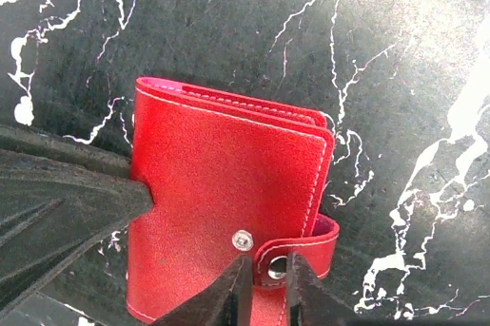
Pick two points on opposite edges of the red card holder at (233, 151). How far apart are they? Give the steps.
Actual size ≈ 7.7 cm
Opposite edges: (147, 213), (336, 224)
Apparent size = √((336 − 147)² + (224 − 213)²) = 189 px
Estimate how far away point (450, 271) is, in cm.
17.7
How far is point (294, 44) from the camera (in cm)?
15.1
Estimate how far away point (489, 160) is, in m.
0.16
